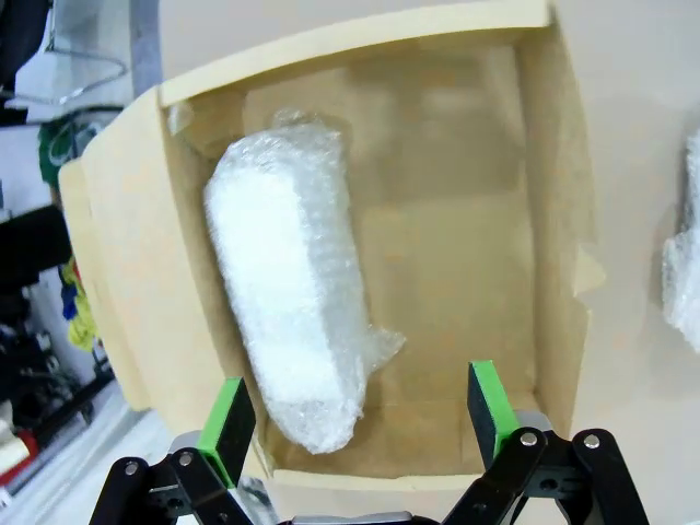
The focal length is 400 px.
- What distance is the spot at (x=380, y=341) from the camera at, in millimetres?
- Maybe 265 millimetres.
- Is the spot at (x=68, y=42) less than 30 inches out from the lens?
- no
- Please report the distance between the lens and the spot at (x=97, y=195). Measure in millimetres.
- Roughly 249 millimetres from the viewpoint.
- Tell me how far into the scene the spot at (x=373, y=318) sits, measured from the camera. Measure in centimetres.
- Roughly 27 centimetres.
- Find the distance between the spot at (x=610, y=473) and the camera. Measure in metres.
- Around 0.07 metres.
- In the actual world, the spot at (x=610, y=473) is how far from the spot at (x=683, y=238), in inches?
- The distance is about 7 inches.
